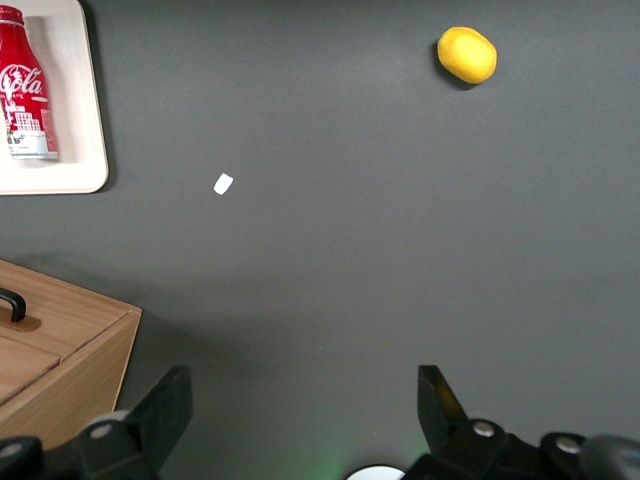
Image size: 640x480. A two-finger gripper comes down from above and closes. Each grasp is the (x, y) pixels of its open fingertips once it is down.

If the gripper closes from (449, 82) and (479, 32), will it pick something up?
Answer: Yes

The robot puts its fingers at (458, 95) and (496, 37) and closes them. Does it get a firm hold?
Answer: Yes

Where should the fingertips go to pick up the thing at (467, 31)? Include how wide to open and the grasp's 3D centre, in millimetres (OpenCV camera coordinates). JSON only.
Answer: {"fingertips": [[448, 82], [480, 31]], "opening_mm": 74, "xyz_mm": [184, -242, 505]}

